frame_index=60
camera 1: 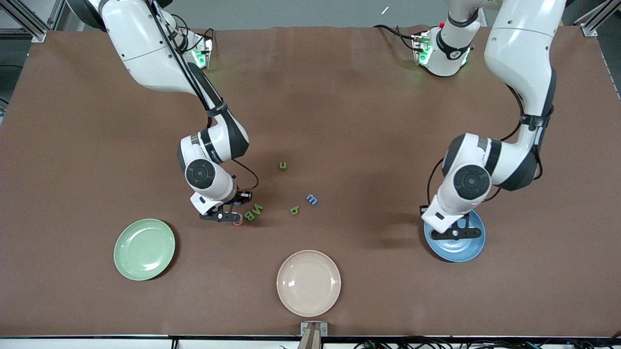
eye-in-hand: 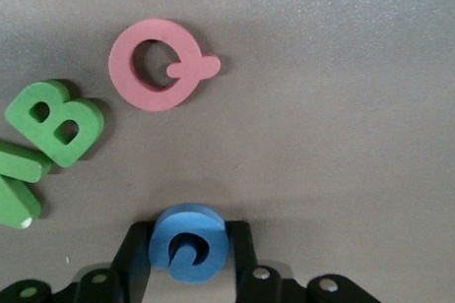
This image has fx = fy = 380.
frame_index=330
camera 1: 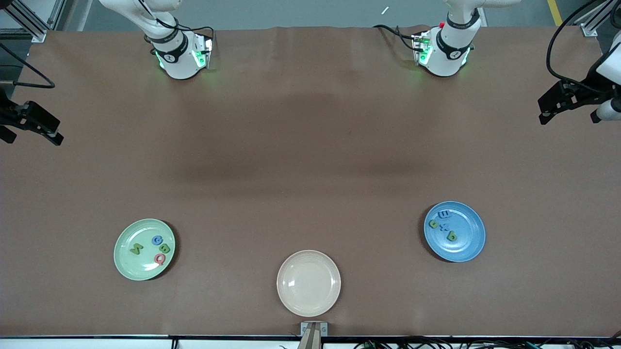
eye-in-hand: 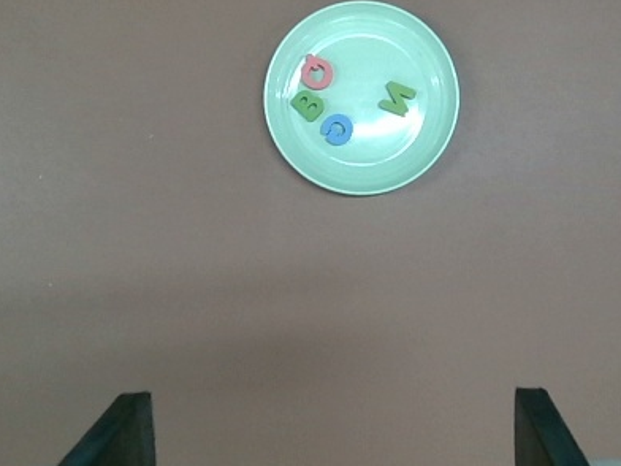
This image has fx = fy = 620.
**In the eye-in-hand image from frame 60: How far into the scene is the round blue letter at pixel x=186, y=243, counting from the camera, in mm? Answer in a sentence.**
Its depth is about 148 millimeters.

